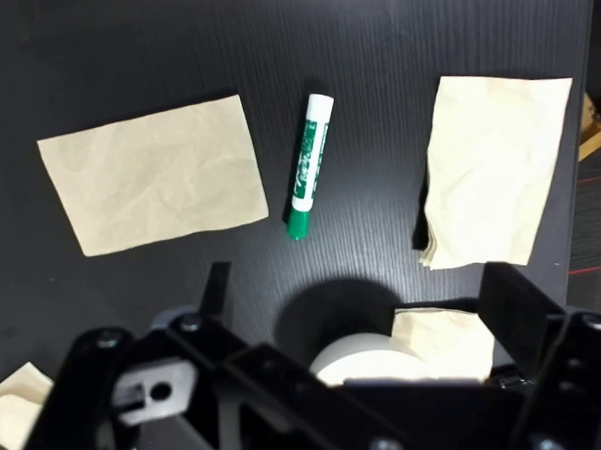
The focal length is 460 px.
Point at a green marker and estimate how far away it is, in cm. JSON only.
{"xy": [318, 107], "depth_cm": 34.9}
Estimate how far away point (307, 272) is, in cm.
41.9
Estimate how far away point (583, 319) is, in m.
0.117
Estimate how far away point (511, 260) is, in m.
0.422
